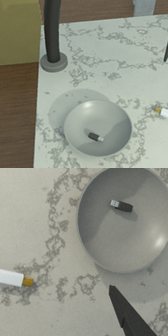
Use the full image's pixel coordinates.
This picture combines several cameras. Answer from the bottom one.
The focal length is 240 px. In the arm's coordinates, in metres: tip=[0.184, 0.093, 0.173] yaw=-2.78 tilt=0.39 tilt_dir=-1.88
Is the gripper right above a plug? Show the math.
Plug: at (12, 278)
Spot straight below the gripper: (20, 250)
Error right in the image ≈ -0.014 m
Error up in the image ≈ -0.036 m
Image right, in the arm's axes = (cos(yaw), sin(yaw)) = (cos(-2.78), sin(-2.78)) = (-0.935, -0.354)
Image up, in the arm's axes = (-sin(yaw), cos(yaw)) = (0.354, -0.935)
Move = error right × image right + error up × image up = -0.014 × (-0.935, -0.354) + (-0.036) × (0.354, -0.935) = (0.000, 0.039) m
New position = tip + move = (0.184, 0.093) + (0.000, 0.039) = (0.184, 0.132) m
Length of the move = √(0.000² + 0.039²) = 0.039 m
Lined up (within 0.02 m)? 0.039 ≥ 0.02, so no
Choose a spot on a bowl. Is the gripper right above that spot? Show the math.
Bowl: at (123, 230)
Spot straight below the gripper: (20, 250)
Error right in the image ≈ 0.162 m
Error up in the image ≈ 0.027 m
Image right, in the arm's axes = (cos(yaw), sin(yaw)) = (cos(-2.78), sin(-2.78)) = (-0.935, -0.354)
Image up, in the arm's axes = (-sin(yaw), cos(yaw)) = (0.354, -0.935)
Move = error right × image right + error up × image up = 0.162 × (-0.935, -0.354) + 0.027 × (0.354, -0.935) = (-0.142, -0.083) m
New position = tip + move = (0.184, 0.093) + (-0.142, -0.083) = (0.042, 0.010) m
Length of the move = √((-0.142)² + (-0.083)²) = 0.164 m
Lined up (within 0.02 m)? 0.164 ≥ 0.02, so no
